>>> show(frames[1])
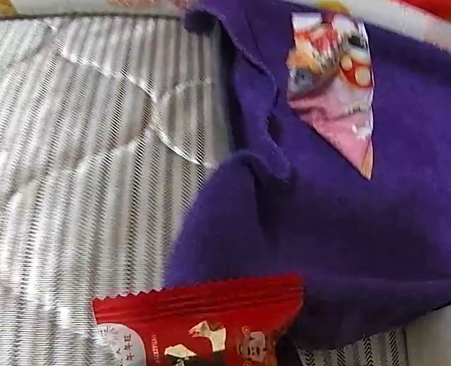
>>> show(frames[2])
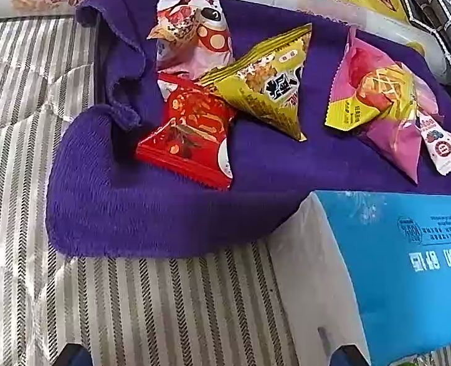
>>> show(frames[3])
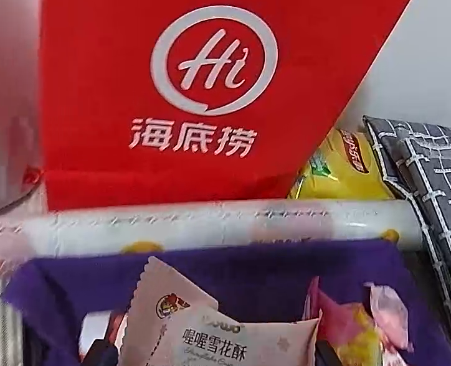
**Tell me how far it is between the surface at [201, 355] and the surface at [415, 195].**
Around 14.5 inches

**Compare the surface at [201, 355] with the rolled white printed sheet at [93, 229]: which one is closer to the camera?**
The surface at [201, 355]

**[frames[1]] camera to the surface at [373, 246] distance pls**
Around 7.3 inches

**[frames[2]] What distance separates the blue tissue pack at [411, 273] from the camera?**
Around 6.2 inches

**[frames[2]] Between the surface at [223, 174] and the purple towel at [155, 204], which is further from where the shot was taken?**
The surface at [223, 174]

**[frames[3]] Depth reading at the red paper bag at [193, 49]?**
Around 9.2 inches

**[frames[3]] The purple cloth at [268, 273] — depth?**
Around 12.2 inches

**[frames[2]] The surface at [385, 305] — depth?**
Around 5.7 inches

